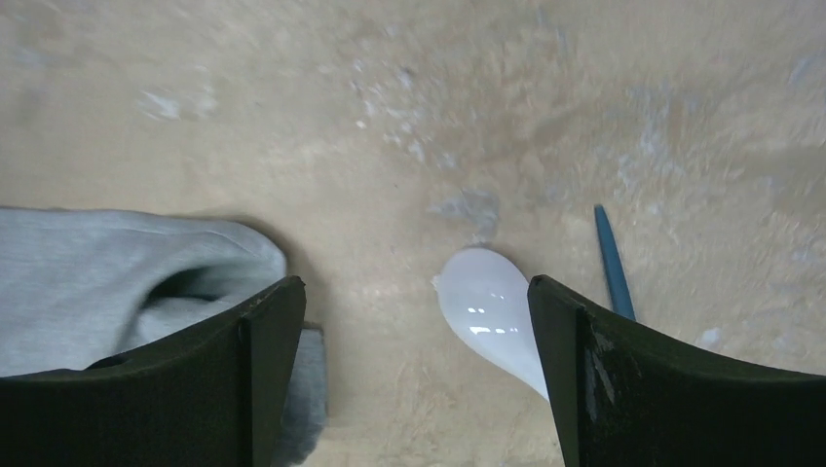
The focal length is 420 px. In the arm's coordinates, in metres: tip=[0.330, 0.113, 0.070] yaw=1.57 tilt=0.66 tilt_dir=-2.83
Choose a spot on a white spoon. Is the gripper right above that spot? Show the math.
White spoon: pixel (483, 284)
Spot straight below the gripper: (443, 242)
Gap right in the picture ≈ 0.020 m
Gap up in the picture ≈ -0.019 m
Picture right, in the arm's axes = (cos(yaw), sin(yaw)) = (cos(1.57), sin(1.57)) = (0.001, 1.000)
Picture up, in the arm's axes = (-sin(yaw), cos(yaw)) = (-1.000, 0.001)
Move = gap right × picture right + gap up × picture up = 0.020 × (0.001, 1.000) + (-0.019) × (-1.000, 0.001) = (0.019, 0.020) m
Target = tip + move = (0.330, 0.113) + (0.019, 0.020) = (0.349, 0.133) m
Distance to move = √(0.019² + 0.020²) = 0.028 m
Lined up (within 0.02 m)? 0.028 ≥ 0.02, so no
